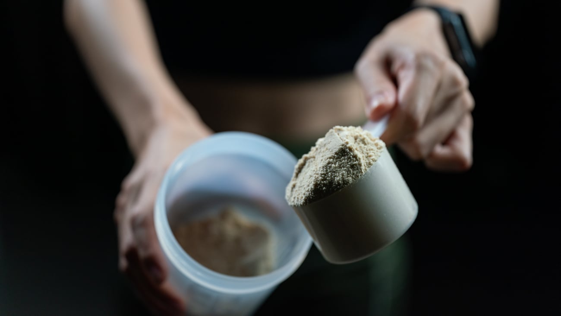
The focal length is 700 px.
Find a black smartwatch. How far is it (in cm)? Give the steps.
Pixel: (456, 37)
Opposite edges: (436, 5), (474, 74)
Size in the image = √((474 − 436)² + (74 − 5)²) = 79 px
True size ≈ 5.2 cm
Distance from the camera = focal length × true size ÷ size in the image = 700 × 5.2 ÷ 79 = 46.1 cm
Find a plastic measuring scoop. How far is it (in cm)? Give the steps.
Pixel: (362, 211)
Opposite edges: (323, 254), (398, 171)
Size in the image = √((398 − 323)² + (254 − 171)²) = 112 px
True size ≈ 5.7 cm
Distance from the camera = focal length × true size ÷ size in the image = 700 × 5.7 ÷ 112 = 35.6 cm
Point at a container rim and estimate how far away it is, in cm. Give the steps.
Pixel: (184, 258)
Opposite edges: (223, 292), (230, 131)
Size in the image = √((230 − 223)² + (292 − 131)²) = 161 px
True size ≈ 9.2 cm
Distance from the camera = focal length × true size ÷ size in the image = 700 × 9.2 ÷ 161 = 40.0 cm
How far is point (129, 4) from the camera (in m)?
0.575
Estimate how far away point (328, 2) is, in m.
0.591
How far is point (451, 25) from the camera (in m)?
0.463
